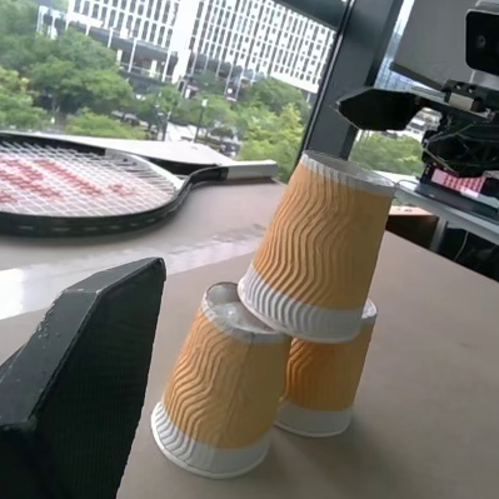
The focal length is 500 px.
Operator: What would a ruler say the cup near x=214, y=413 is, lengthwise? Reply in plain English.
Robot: Estimated 8.7 cm.
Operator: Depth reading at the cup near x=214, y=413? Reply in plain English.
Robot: Depth: 25.3 cm.
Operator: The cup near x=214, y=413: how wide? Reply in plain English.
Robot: Approximately 6.0 cm.
